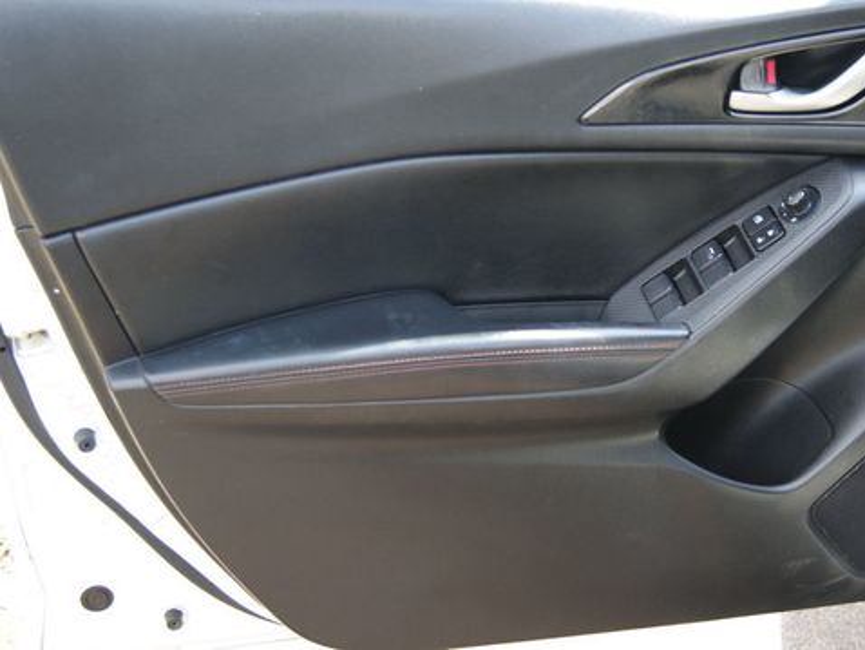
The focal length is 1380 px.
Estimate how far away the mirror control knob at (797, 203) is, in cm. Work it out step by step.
Edges: (780, 215), (820, 193)
True size ≈ 3.5 cm
Size in the image = √((820 − 780)² + (215 − 193)²) = 46 px
Depth = focal length × true size / size in the image = 1380 × 3.5 / 46 = 105.0 cm
